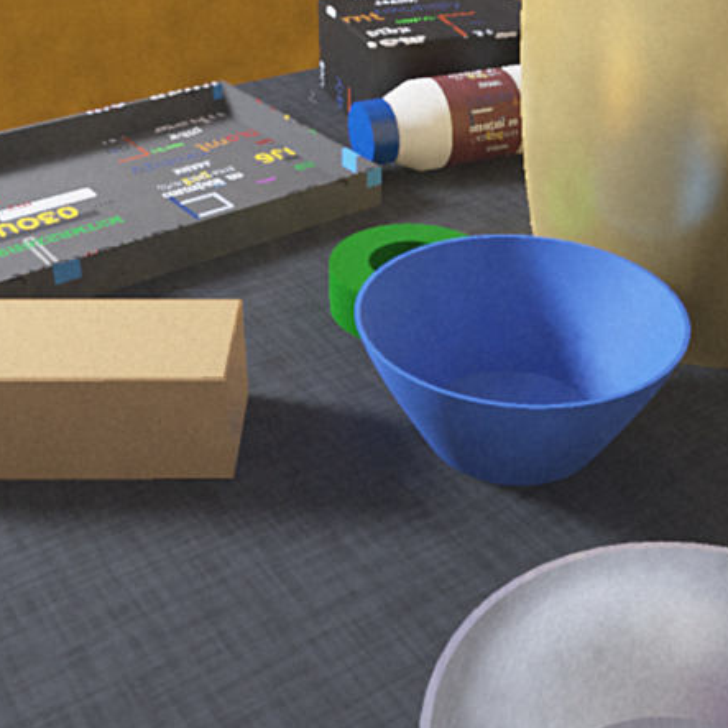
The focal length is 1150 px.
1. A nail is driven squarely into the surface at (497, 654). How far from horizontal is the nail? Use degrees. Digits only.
23
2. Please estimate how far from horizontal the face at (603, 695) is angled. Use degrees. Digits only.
42
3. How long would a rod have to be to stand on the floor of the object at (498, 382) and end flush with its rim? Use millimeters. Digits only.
41
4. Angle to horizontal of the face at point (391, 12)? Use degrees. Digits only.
0
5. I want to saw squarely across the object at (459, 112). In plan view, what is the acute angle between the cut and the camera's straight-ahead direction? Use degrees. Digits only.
23
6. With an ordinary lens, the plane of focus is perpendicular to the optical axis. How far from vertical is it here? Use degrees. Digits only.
34
